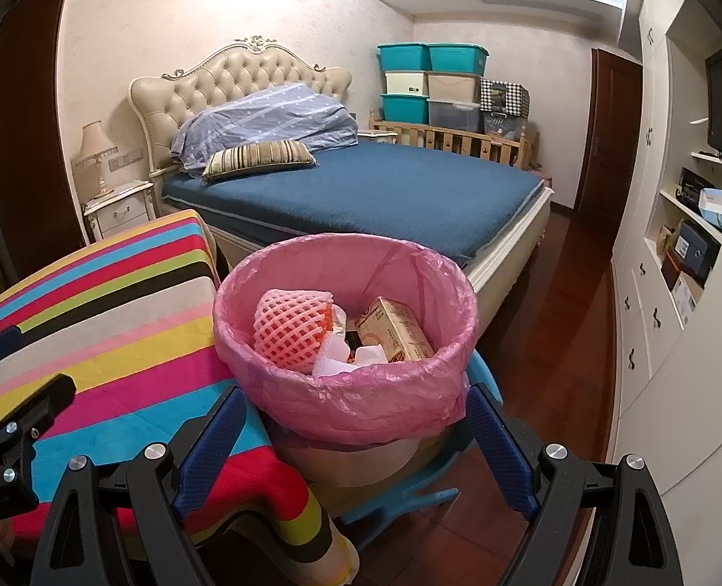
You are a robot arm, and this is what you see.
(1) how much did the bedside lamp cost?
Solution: Can't tell the lamp's price from a photo.
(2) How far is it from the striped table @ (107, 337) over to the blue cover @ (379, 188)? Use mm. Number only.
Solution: 975
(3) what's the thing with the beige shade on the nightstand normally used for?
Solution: lighting the room
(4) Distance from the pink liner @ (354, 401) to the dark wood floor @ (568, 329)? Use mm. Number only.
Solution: 1591
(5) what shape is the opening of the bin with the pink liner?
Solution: It's round.
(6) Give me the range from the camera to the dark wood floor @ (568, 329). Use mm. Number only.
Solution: 1322
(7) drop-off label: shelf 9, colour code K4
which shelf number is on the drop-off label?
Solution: shelf 9
